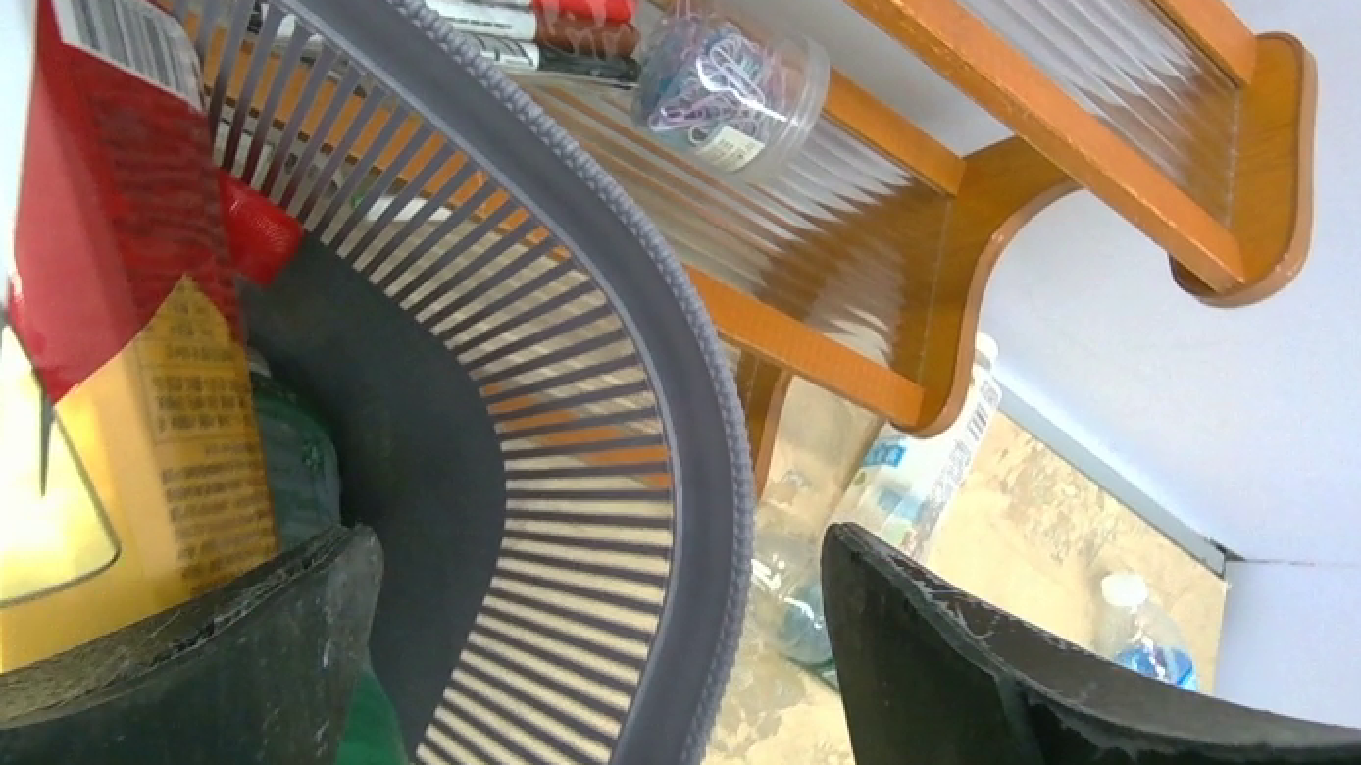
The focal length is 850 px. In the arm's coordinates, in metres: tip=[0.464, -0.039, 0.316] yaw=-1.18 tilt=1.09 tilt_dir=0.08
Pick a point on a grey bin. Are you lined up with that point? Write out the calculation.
Grey bin: pixel (479, 320)
Spot straight below the gripper: (566, 539)
Gap right in the image ≈ 0.004 m
Gap up in the image ≈ 0.056 m
Image right, in the arm's axes = (cos(yaw), sin(yaw)) = (cos(-1.18), sin(-1.18)) = (0.381, -0.925)
Image up, in the arm's axes = (-sin(yaw), cos(yaw)) = (0.925, 0.381)
Move = gap right × image right + gap up × image up = 0.004 × (0.381, -0.925) + 0.056 × (0.925, 0.381) = (0.053, 0.018) m
Target = tip + move = (0.464, -0.039) + (0.053, 0.018) = (0.517, -0.021) m
Distance to move = √(0.053² + 0.018²) = 0.056 m
Lined up (within 0.02 m)? 0.056 ≥ 0.02, so no
